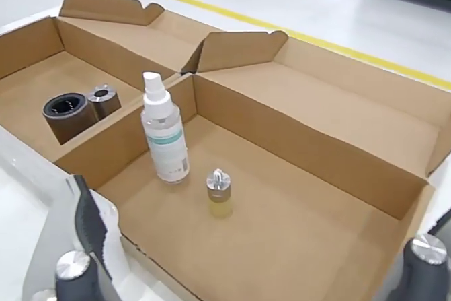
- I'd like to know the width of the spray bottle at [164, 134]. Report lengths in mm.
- Roughly 39 mm.
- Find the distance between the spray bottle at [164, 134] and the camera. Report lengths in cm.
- The spray bottle at [164, 134] sits about 33.5 cm away.
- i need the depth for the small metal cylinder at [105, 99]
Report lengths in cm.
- 41.4 cm or so.
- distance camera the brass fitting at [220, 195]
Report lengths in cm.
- Estimated at 34.3 cm.
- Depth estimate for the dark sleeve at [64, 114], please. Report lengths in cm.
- Maybe 36.5 cm.
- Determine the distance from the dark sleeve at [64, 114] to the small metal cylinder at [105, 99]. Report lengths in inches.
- ~2.4 in
